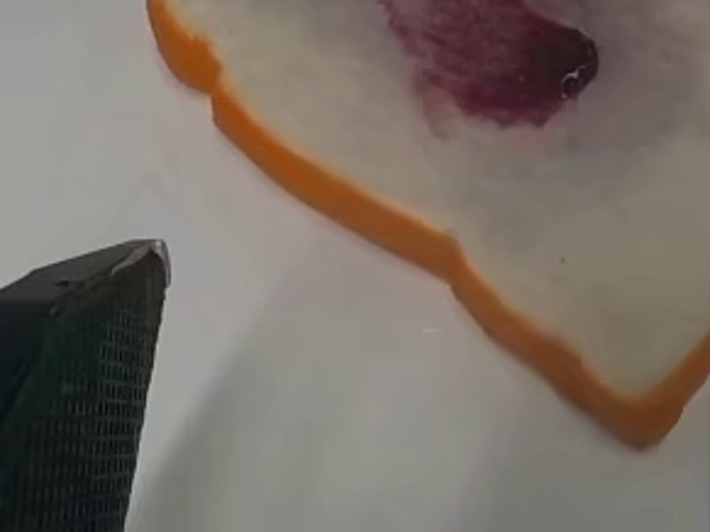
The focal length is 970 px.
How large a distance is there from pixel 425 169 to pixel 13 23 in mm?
106

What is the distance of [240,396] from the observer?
14.6cm

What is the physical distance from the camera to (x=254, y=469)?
139mm

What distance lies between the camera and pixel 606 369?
125mm

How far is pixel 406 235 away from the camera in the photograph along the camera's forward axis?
0.480 ft

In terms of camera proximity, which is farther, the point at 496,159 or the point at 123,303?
the point at 496,159

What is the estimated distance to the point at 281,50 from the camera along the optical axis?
0.544ft

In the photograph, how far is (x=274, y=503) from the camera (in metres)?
0.135

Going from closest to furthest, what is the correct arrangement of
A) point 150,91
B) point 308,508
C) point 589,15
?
1. point 308,508
2. point 589,15
3. point 150,91

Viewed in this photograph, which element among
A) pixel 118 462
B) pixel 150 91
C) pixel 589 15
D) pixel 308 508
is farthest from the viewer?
pixel 150 91

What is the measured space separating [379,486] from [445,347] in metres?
0.023

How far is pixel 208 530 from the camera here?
0.443 ft

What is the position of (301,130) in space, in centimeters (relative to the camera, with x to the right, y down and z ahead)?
(-0.9, -2.2, 15.5)

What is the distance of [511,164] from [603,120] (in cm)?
1.7

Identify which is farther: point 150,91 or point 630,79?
point 150,91

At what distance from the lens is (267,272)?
15.7cm

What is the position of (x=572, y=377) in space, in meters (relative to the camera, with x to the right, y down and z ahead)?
(0.029, 0.015, 0.129)

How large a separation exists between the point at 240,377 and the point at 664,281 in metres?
0.063

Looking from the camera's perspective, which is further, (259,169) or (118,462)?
(259,169)

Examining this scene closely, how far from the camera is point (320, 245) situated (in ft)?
0.518

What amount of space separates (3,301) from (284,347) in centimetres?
7.0

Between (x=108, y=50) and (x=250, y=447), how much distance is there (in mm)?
94

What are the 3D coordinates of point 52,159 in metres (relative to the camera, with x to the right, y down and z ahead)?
(-0.055, -0.020, 0.179)
